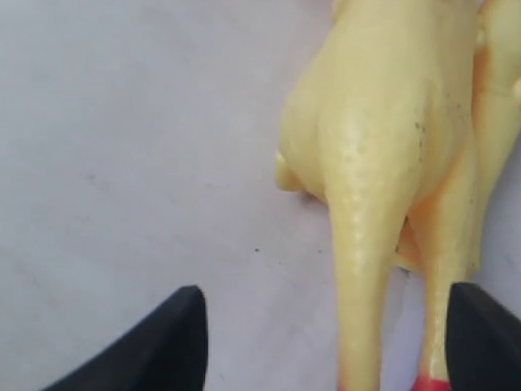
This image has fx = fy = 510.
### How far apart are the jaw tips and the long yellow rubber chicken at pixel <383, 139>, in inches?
2.6 inches

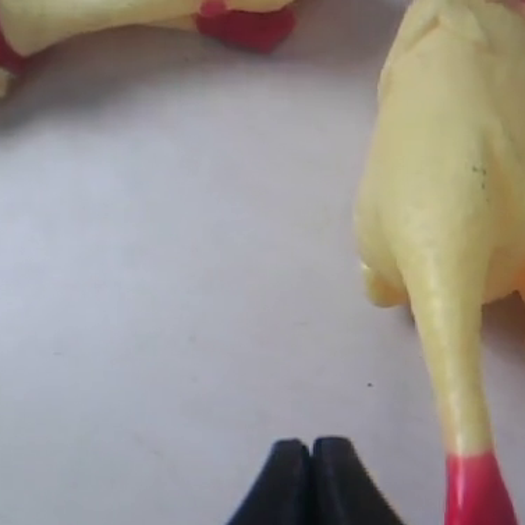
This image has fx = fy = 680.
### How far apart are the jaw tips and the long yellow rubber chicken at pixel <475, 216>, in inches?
4.7 inches

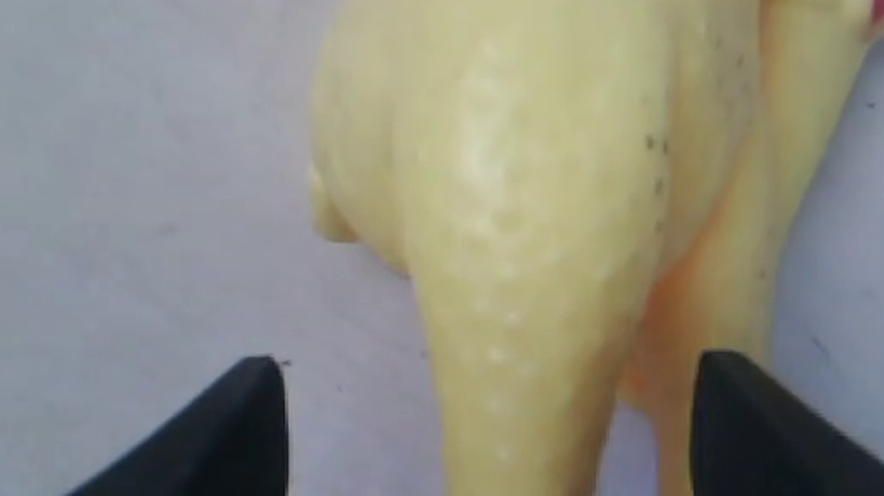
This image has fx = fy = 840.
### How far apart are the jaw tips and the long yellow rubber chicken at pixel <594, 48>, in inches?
2.1 inches

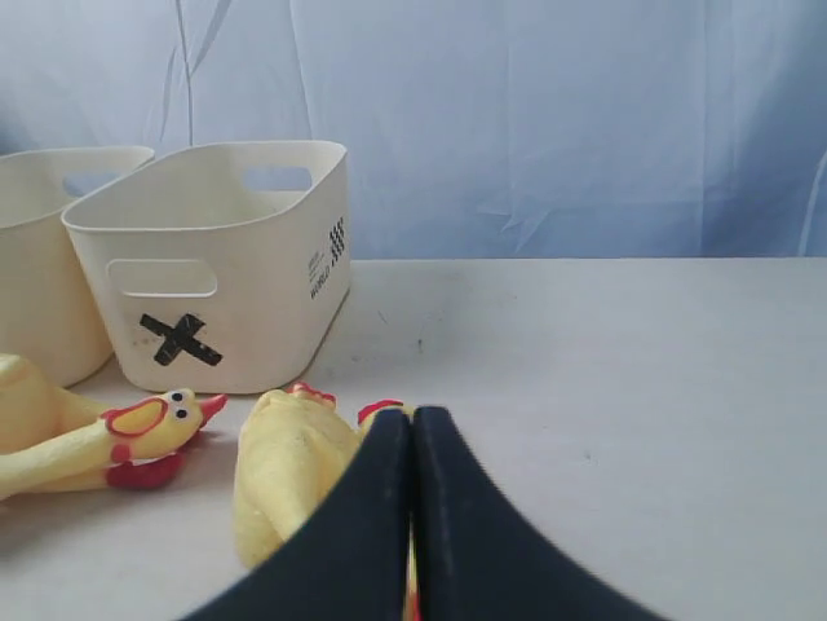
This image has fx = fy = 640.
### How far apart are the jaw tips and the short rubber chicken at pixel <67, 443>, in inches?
13.6 inches

